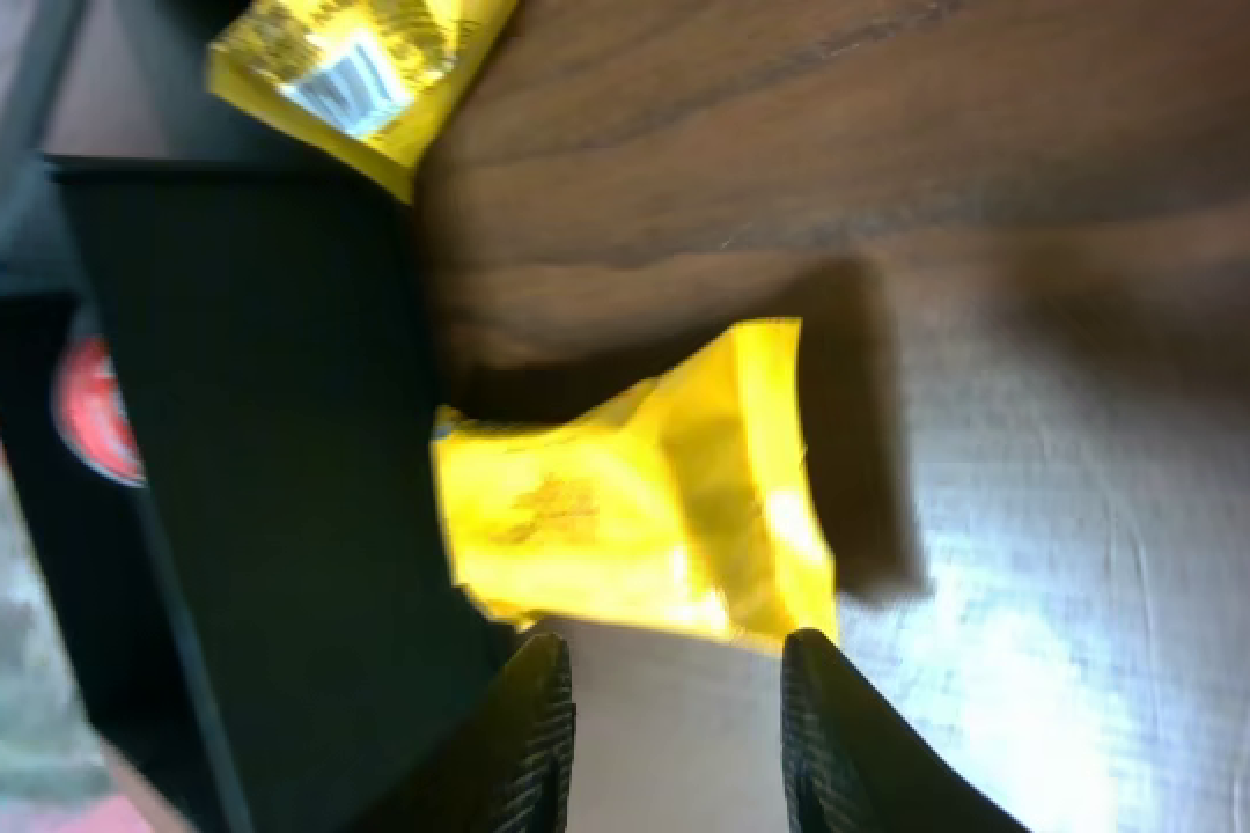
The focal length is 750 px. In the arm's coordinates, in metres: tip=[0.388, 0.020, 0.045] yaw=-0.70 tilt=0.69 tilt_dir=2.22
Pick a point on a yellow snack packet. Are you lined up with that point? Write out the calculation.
Yellow snack packet: pixel (630, 519)
Going straight down, the gripper lands at: (834, 559)
Offset right in the image ≈ -0.035 m
Offset up in the image ≈ 0.002 m
Image right, in the arm's axes = (cos(yaw), sin(yaw)) = (cos(-0.70), sin(-0.70)) = (0.765, -0.644)
Image up, in the arm's axes = (-sin(yaw), cos(yaw)) = (0.644, 0.765)
Move = offset right × image right + offset up × image up = -0.035 × (0.765, -0.644) + 0.002 × (0.644, 0.765) = (-0.025, 0.024) m
Goal = tip + move = (0.388, 0.020) + (-0.025, 0.024) = (0.363, 0.044) m
Length of the move = √((-0.025)² + 0.024²) = 0.035 m
Lined up (within 0.02 m)? 0.035 ≥ 0.02, so no
